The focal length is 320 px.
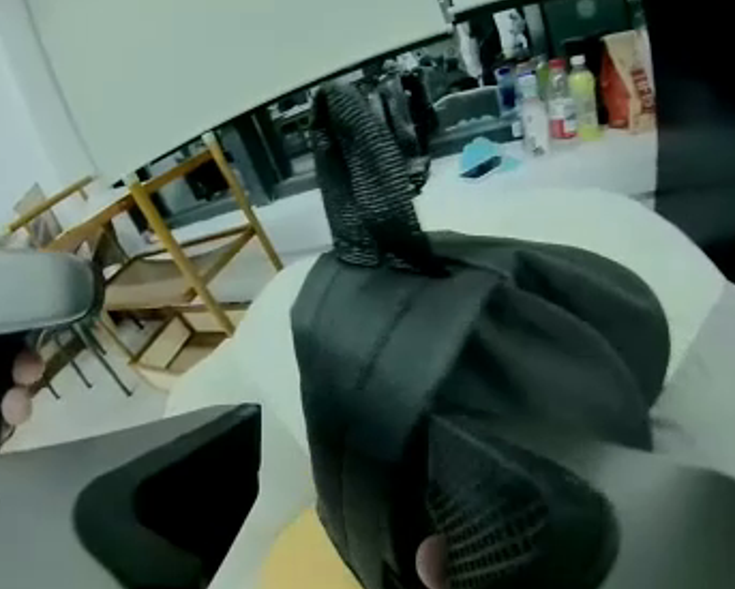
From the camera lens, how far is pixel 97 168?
47.70 inches

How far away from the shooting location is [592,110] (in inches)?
24.66

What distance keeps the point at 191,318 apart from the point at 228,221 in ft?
1.355

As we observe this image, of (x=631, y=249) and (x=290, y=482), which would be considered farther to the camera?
(x=290, y=482)

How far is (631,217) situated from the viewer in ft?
1.032

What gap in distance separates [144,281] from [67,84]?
119.7 centimetres

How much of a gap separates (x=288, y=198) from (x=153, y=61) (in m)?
0.726

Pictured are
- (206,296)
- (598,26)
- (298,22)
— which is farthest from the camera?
(598,26)

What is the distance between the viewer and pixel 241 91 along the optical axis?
84.7 cm

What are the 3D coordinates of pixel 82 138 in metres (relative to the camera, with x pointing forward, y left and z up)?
(1.114, 1.386, 0.722)

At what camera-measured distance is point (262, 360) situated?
0.465m

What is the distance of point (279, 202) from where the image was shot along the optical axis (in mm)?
1158

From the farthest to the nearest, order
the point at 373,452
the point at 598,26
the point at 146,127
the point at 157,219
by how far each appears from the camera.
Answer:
the point at 146,127 → the point at 598,26 → the point at 157,219 → the point at 373,452

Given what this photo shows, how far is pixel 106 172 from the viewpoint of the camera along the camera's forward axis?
3.982 ft

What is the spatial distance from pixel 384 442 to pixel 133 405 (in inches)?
52.83

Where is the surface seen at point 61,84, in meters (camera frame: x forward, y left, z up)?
(0.938, 1.445, 0.947)

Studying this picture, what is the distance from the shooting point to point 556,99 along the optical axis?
61.8 cm

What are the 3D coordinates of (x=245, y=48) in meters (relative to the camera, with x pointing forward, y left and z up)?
(0.755, 0.359, 0.730)

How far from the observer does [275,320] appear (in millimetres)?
483

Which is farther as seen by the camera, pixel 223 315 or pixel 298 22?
pixel 298 22

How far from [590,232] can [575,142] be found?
504 millimetres

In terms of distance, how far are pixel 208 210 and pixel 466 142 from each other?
1187 mm
